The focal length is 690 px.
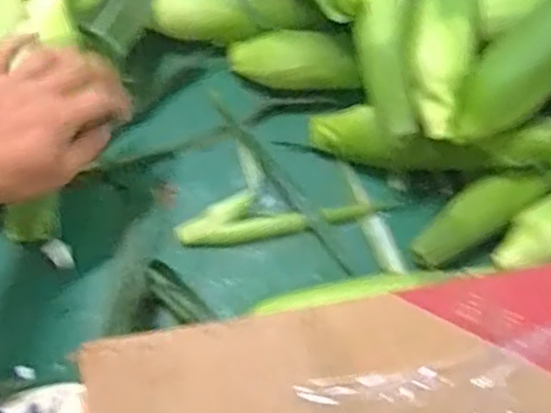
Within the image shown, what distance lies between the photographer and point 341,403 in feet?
1.278

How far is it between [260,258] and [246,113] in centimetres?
15.0

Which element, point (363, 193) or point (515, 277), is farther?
point (363, 193)

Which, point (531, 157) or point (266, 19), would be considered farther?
point (266, 19)

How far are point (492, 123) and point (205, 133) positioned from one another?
28.4 cm

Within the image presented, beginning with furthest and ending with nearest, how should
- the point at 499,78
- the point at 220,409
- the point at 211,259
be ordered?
the point at 211,259, the point at 499,78, the point at 220,409

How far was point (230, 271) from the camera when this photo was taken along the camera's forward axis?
0.650 metres

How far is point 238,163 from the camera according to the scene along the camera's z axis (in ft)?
2.233

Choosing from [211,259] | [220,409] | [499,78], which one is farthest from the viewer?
[211,259]

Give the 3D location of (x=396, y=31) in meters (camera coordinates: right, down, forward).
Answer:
(0.104, -0.149, 0.587)

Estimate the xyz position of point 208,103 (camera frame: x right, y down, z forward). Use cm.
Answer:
(-6.7, -10.4, 70.9)

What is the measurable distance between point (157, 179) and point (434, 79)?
285 mm

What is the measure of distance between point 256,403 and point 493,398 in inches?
5.36

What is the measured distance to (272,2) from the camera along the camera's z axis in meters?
0.692

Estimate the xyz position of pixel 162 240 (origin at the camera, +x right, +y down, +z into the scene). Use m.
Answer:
(-0.106, 0.033, 0.664)

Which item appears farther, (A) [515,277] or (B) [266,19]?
(B) [266,19]

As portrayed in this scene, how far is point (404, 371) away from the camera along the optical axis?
0.392 meters

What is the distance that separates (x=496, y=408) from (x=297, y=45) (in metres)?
0.414

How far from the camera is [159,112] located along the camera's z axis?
71.3 centimetres

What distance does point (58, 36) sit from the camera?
2.095ft

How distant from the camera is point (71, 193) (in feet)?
2.232

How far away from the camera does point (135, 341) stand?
1.361 ft

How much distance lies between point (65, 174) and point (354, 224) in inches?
10.16
